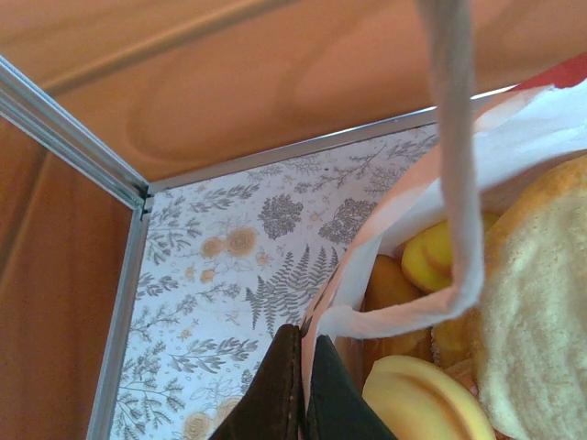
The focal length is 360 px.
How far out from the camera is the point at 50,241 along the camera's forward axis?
0.441 meters

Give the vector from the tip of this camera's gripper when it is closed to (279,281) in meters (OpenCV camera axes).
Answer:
(-0.018, 0.038, 0.308)

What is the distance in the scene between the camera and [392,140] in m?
0.445

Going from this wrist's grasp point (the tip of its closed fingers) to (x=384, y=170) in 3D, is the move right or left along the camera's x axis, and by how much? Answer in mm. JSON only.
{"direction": "right", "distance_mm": 107}

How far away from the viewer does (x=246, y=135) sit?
1.671 ft

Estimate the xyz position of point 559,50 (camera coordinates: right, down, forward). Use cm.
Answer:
(30.6, -19.4, 40.9)

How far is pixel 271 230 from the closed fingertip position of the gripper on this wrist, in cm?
34.7

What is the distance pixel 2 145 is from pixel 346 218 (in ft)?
1.333

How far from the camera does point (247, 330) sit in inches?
15.28

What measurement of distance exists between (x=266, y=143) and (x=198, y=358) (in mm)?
301

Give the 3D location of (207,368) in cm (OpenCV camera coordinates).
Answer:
(-9.2, 16.0, 38.2)

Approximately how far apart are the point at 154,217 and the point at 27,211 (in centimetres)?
14.9

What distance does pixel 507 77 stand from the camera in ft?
1.433

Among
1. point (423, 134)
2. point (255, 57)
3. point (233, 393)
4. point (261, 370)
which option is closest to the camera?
point (261, 370)

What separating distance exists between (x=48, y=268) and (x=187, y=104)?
0.264 m

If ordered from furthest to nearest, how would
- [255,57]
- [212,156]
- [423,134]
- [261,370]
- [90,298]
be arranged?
[212,156] → [90,298] → [423,134] → [255,57] → [261,370]

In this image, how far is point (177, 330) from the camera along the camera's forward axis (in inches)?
16.37

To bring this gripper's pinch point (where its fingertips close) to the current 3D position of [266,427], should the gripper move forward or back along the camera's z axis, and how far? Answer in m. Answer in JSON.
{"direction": "back", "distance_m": 0.044}

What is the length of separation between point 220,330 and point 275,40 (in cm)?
32.6

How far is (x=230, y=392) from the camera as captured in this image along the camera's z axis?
36.2 cm

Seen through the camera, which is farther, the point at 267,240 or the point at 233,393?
the point at 267,240

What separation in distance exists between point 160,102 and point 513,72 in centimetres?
44.0

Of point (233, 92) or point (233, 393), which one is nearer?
point (233, 393)

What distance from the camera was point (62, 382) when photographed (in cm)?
41.6

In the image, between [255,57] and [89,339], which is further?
[89,339]

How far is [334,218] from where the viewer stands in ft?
1.377

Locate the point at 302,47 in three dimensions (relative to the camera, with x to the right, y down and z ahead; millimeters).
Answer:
(9, -193, 399)
